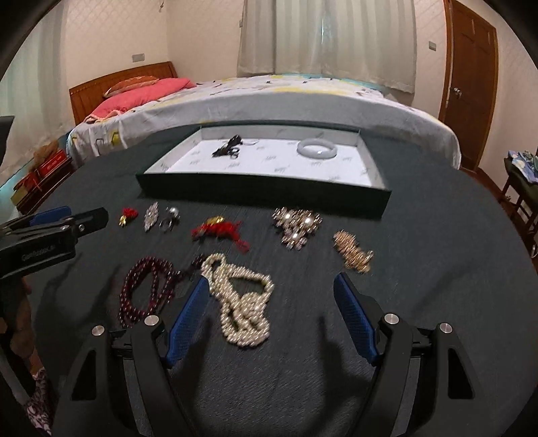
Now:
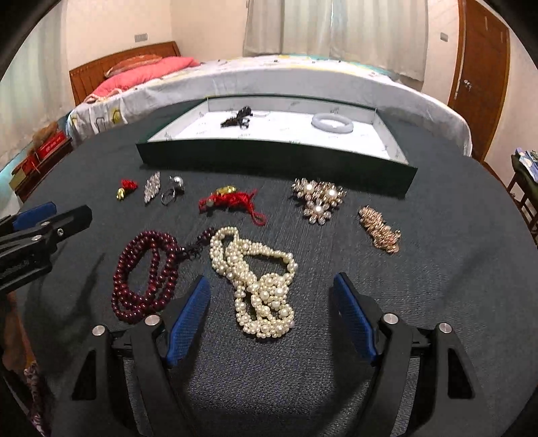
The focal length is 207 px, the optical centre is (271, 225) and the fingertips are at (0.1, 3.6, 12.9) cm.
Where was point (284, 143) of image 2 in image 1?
[266, 177]
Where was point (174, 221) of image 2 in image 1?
[170, 249]
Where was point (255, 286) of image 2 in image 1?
[237, 303]
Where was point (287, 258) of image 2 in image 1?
[265, 280]
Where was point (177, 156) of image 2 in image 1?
[173, 187]
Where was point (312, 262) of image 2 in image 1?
[288, 282]
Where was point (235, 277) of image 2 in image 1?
[221, 296]
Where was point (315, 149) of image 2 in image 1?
[295, 181]
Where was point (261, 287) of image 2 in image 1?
[242, 304]
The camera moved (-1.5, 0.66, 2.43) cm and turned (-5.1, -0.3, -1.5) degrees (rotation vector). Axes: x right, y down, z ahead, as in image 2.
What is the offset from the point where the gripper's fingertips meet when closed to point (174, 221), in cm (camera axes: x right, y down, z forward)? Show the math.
Same point in image 1: (170, 249)
Lens distortion: small
Corrected for the turn = (170, 249) rotated by (5.1, 0.3, 1.5) degrees = (172, 228)
Parallax in y = 228 - 221 = 7 px, too small to triangulate
Estimated depth ≈ 16.2 cm
Right of the camera ≈ -8.2 cm
Down from the camera ≈ -0.3 cm
Offset = (right, down, depth) - fingertips = (-8.2, -0.3, 16.2) - (0.1, 3.6, 12.9) = (-8.3, -3.9, 3.3) cm
Between the fingers? no
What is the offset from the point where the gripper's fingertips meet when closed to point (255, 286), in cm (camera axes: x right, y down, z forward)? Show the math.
Same point in image 1: (237, 303)
Lens distortion: too large to triangulate
Estimated depth ≈ 11.2 cm
Right of the camera = (x - centre x) * depth / focal length = (255 - 271) * 11.2 / 207 = -0.9 cm
Down from the camera = (y - centre y) * depth / focal length = (286 - 225) * 11.2 / 207 = 3.3 cm
Offset = (right, down, depth) - fingertips = (-0.9, 3.3, 11.2) - (0.1, 3.6, 12.9) = (-1.0, -0.3, -1.7) cm
Between the fingers? yes
